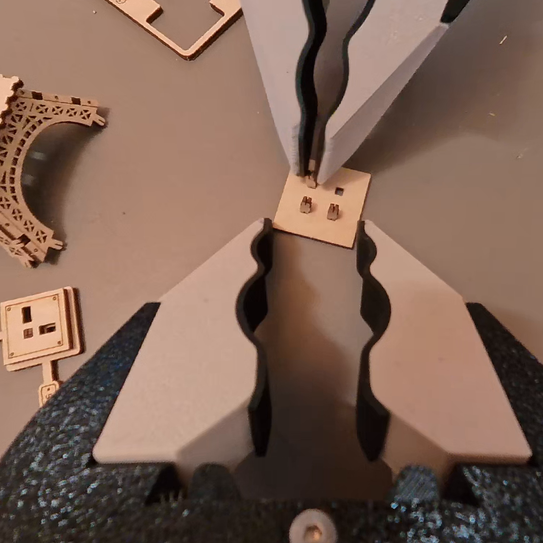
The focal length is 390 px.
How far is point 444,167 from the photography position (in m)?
0.153

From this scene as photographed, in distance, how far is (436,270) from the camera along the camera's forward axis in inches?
5.67

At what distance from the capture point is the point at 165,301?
3.98 inches

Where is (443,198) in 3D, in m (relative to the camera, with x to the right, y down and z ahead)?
(0.070, -0.029, 0.150)

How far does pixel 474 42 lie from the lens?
165mm

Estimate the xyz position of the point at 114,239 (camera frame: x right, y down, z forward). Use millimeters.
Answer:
(-60, -12, 161)

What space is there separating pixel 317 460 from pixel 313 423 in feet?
0.040

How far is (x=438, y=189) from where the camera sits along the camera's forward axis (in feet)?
0.497

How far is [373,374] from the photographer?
7.5 cm

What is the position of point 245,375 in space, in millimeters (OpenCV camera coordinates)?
(-5, 20, 78)

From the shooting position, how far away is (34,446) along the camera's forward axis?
0.227ft

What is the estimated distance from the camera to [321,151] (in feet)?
0.439

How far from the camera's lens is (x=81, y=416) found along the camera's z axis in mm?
73

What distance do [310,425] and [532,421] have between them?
0.274 feet
